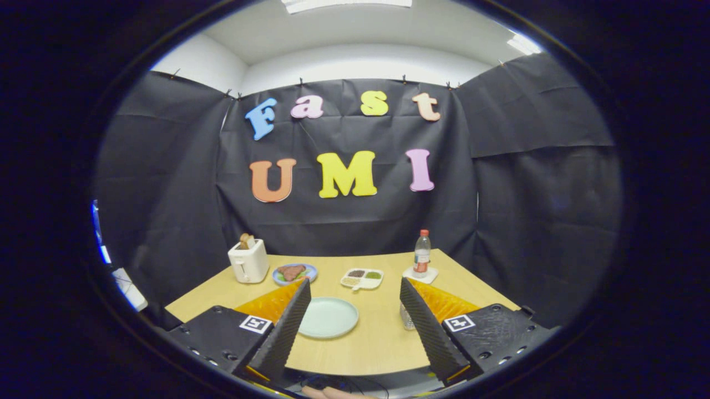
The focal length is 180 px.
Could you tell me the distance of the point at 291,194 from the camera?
1.071m

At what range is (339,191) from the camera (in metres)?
1.111

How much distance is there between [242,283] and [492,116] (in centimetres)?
171.5

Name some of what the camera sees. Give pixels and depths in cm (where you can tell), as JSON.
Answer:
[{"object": "pale green plate", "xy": [328, 317], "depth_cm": 42.7}, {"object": "wire cutlery holder", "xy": [406, 320]}, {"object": "wooden table", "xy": [377, 346]}, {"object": "water bottle", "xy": [422, 254]}, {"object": "white toaster", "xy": [248, 262], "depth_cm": 56.0}, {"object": "white divided dish", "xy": [361, 278], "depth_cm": 67.9}]

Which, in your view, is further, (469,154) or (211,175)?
(469,154)

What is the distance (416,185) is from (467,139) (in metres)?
0.582

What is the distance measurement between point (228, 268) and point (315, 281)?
47.4 cm

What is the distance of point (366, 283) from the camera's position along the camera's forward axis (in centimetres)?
63.7

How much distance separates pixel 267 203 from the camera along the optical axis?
1043 millimetres

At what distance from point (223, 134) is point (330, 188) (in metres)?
0.955

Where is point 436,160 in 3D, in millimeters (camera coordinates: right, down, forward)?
(513, -337, 1087)

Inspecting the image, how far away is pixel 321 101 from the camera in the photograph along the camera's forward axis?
1.019 meters

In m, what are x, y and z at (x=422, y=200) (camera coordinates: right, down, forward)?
(0.416, -0.030, 1.134)

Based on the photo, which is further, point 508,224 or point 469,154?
point 469,154

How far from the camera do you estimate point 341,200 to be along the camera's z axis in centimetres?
111.3

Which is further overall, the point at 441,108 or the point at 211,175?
the point at 441,108

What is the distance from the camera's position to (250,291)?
1.676ft

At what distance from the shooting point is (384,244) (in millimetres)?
1139
